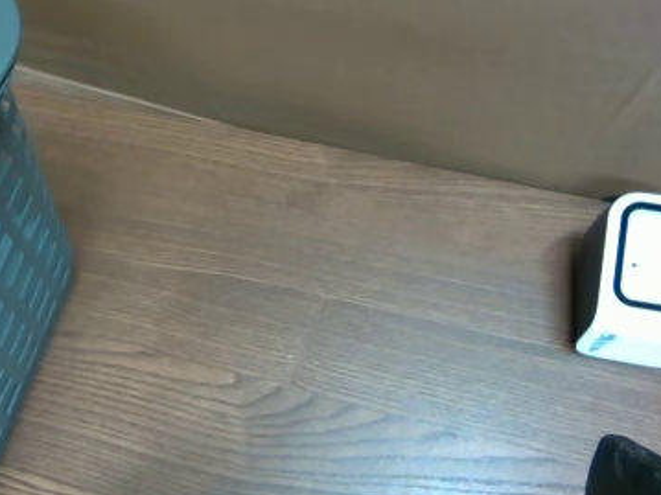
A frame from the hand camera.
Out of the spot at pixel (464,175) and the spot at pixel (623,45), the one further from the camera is the spot at pixel (464,175).
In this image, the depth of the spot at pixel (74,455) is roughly 46.7 centimetres.
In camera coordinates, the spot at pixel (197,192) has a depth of 59.1 centimetres.
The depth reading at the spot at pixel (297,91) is 59.4 centimetres.
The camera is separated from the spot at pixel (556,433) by 51.1 centimetres.
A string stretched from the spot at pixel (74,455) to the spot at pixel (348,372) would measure 23.9 centimetres.
